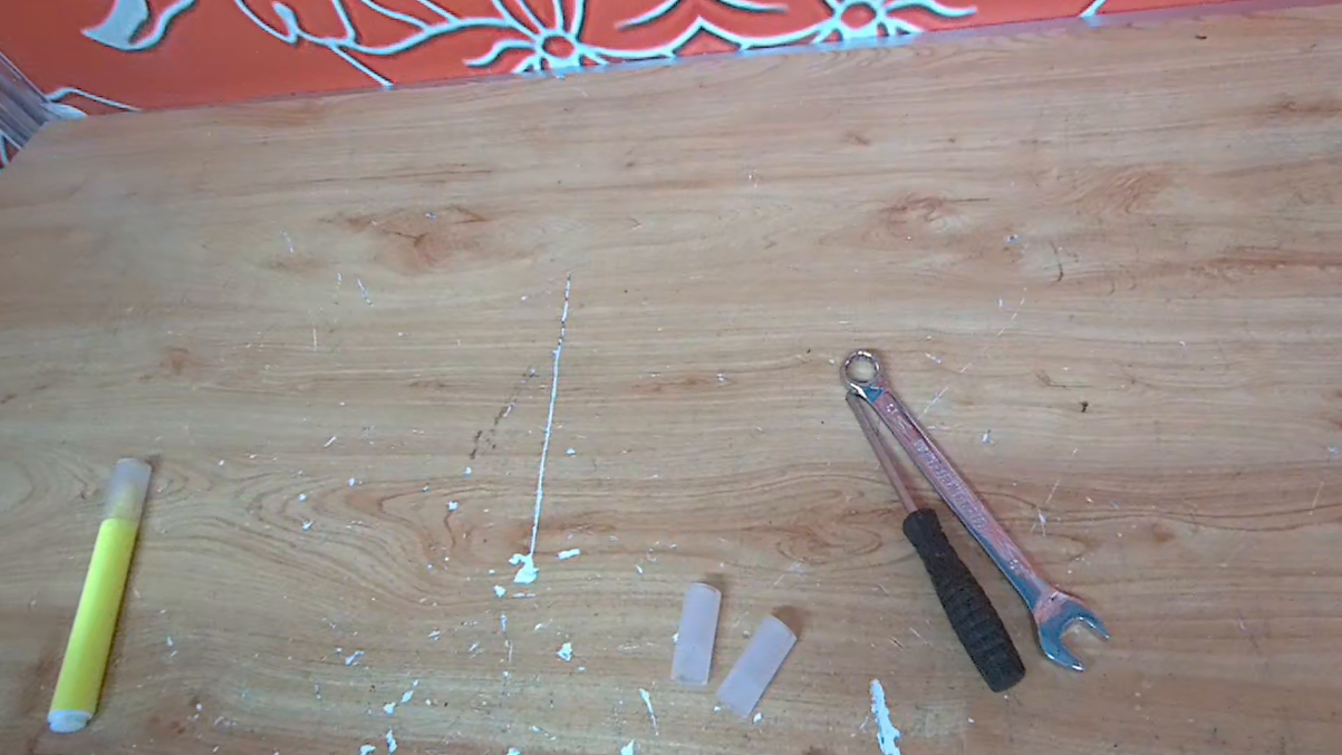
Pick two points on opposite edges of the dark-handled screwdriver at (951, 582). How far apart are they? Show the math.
Real span ≈ 11.5 cm
Endpoints: (872, 451), (1014, 686)
Apparent span = √((1014 - 872)² + (686 - 451)²) = 275 px
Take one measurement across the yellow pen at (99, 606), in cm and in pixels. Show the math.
Real span ≈ 13.9 cm
Endpoints: (67, 731), (138, 460)
Apparent span = √((138 - 67)² + (731 - 460)²) = 280 px
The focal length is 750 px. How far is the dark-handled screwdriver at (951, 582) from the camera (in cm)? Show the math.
Distance from the camera = focal length · real span / apparent span = 750 · 11.5 / 275 = 31.4 cm
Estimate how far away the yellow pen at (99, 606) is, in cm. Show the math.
Distance from the camera = focal length · real span / apparent span = 750 · 13.9 / 280 = 37.2 cm
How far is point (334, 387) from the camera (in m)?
0.43
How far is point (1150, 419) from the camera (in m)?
0.34
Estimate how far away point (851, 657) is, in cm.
30.5
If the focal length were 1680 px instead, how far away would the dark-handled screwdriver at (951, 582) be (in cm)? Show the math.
Distance from the camera = focal length · real span / apparent span = 1680 · 11.5 / 275 = 70.3 cm
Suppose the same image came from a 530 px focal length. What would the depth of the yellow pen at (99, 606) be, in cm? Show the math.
Distance from the camera = focal length · real span / apparent span = 530 · 13.9 / 280 = 26.3 cm
